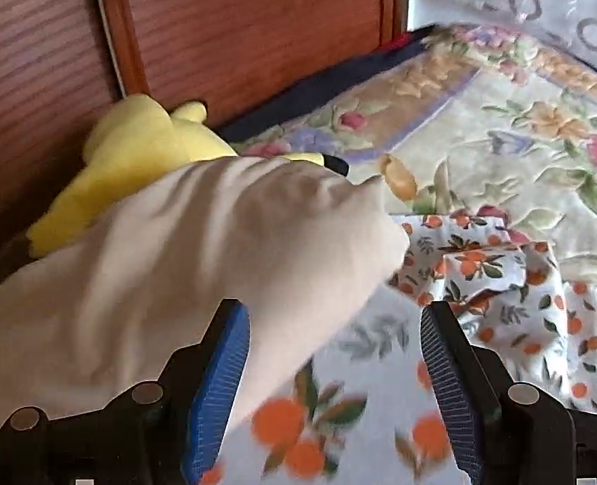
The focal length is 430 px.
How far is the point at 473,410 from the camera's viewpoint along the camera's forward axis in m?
0.073

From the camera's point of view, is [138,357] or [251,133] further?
[251,133]

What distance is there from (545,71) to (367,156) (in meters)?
0.608

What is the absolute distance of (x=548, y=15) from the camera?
1.355 meters

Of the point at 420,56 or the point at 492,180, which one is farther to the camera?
the point at 420,56

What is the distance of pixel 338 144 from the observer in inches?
27.12

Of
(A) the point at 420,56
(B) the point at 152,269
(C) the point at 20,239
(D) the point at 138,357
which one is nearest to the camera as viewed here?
(D) the point at 138,357

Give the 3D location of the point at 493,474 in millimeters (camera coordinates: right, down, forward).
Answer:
(33, 42, 64)

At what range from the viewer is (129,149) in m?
0.434

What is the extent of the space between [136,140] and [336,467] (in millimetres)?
382

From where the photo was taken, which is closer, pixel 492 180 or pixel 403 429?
pixel 403 429

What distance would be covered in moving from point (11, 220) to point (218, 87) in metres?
0.454

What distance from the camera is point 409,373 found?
219 mm

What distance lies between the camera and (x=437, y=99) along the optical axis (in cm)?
80.9

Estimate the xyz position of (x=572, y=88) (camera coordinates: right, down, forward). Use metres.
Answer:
(0.664, -0.365, 0.860)

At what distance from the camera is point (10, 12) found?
0.460m

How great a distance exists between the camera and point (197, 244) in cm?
24.3

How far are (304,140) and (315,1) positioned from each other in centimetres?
36.7

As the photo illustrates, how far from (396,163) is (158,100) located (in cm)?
42.1

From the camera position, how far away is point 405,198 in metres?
0.656

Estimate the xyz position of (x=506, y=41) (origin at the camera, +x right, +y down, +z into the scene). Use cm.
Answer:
(54.3, -52.3, 96.3)

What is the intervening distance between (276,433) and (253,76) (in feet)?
2.474

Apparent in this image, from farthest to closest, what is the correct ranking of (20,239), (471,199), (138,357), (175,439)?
(471,199), (20,239), (138,357), (175,439)
